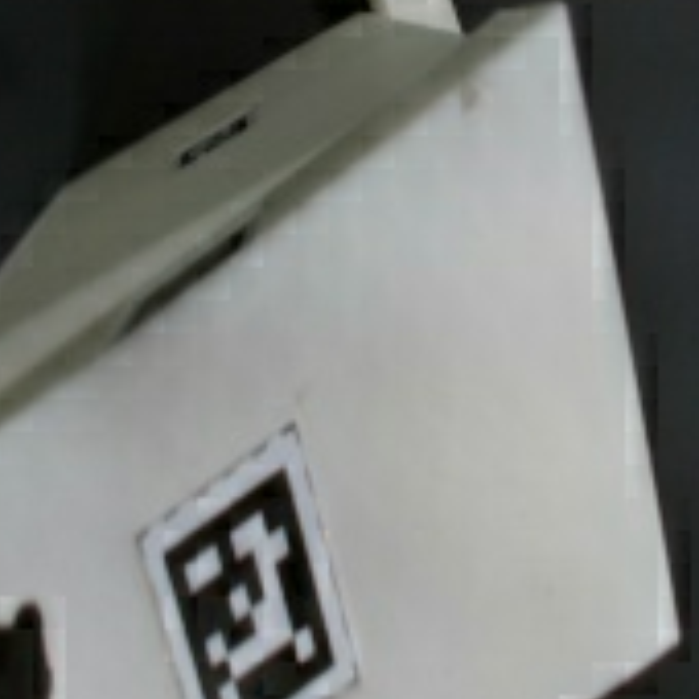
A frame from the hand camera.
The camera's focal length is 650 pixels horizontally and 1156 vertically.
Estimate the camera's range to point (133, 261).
That's 124 millimeters.
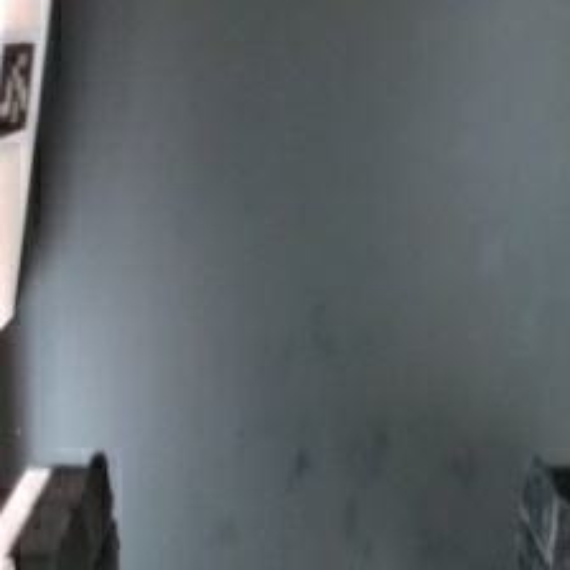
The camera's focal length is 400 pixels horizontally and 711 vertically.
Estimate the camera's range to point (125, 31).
That's 160 millimeters.
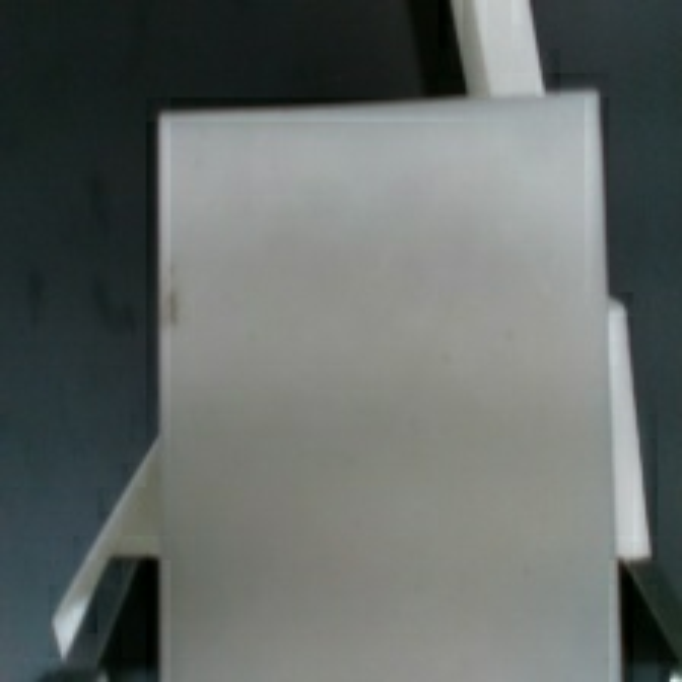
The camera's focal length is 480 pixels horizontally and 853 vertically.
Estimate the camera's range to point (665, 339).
That's 234 millimeters.
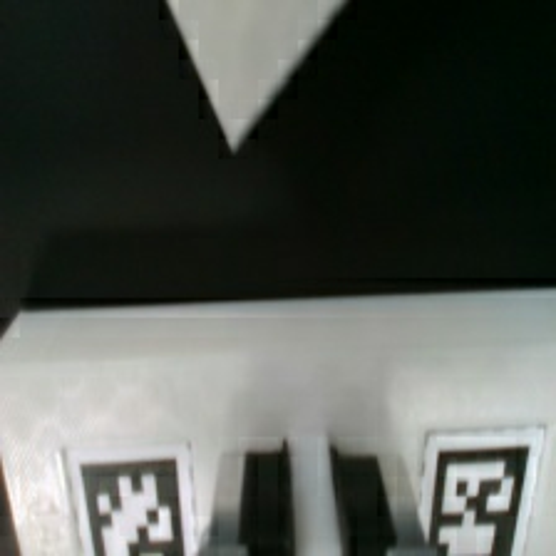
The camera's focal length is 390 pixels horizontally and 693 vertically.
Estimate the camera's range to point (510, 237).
That's 88 millimeters.
